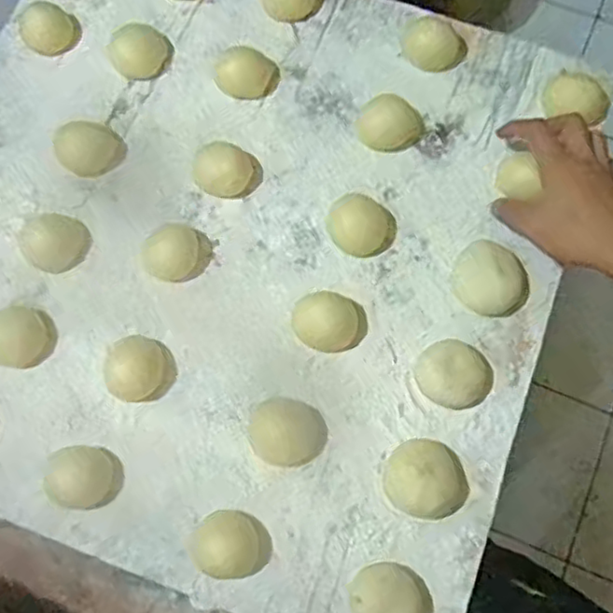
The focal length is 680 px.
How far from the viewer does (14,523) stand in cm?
54.1

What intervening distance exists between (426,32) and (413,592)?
20.02 inches

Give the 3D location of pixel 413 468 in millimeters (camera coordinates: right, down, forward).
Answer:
(83, 125, 522)

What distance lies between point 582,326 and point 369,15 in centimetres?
92.7

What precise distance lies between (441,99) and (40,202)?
0.389 metres

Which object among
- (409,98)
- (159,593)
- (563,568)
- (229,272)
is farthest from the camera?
(563,568)

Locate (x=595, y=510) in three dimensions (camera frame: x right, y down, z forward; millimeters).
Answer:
(583, 412, 1364)

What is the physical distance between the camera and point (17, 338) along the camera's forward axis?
0.573m

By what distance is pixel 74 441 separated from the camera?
0.558 metres

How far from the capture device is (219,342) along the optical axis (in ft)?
1.892

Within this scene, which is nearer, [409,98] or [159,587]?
[159,587]

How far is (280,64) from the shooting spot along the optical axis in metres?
0.662

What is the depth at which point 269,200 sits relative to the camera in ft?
2.021

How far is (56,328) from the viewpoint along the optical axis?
1.934 ft

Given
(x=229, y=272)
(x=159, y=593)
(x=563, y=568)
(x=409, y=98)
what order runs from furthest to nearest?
(x=563, y=568) > (x=409, y=98) > (x=229, y=272) > (x=159, y=593)

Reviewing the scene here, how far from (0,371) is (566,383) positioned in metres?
1.146

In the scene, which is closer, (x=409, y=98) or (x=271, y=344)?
(x=271, y=344)

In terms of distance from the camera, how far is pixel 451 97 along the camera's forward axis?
650mm

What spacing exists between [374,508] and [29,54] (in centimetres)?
54.5

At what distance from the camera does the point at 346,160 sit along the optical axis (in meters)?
0.628

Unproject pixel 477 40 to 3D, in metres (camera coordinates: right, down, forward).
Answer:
(0.169, -0.263, 0.671)

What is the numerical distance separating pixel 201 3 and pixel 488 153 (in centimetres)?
32.5

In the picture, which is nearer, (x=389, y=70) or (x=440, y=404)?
(x=440, y=404)
